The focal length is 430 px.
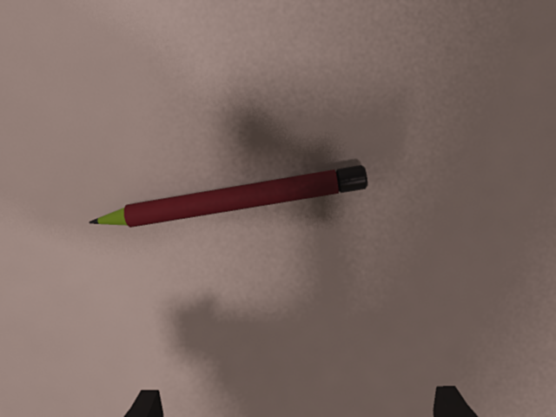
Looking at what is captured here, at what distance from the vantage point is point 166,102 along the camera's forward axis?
158mm

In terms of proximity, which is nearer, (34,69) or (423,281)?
(34,69)

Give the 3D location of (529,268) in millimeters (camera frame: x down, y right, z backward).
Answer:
(25, 107, -184)

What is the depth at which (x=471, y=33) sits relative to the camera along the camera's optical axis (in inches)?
5.75

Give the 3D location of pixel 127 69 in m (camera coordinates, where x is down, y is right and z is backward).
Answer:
(-0.049, -0.054, -0.154)

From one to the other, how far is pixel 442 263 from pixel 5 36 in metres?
0.187

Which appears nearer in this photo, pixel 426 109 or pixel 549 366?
pixel 426 109

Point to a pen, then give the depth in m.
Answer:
[238, 197], 0.164 m

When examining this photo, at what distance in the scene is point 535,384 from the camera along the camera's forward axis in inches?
8.34

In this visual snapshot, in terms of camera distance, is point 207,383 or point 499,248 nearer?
point 499,248

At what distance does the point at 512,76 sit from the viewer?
152 millimetres

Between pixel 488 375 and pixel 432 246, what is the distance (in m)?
0.081

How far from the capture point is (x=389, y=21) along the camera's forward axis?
0.145 meters

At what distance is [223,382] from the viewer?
21.6 centimetres

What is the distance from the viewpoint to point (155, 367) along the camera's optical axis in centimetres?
21.3

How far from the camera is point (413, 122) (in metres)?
0.159

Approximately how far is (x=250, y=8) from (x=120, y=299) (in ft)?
0.442

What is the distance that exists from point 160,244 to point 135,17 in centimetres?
8.8
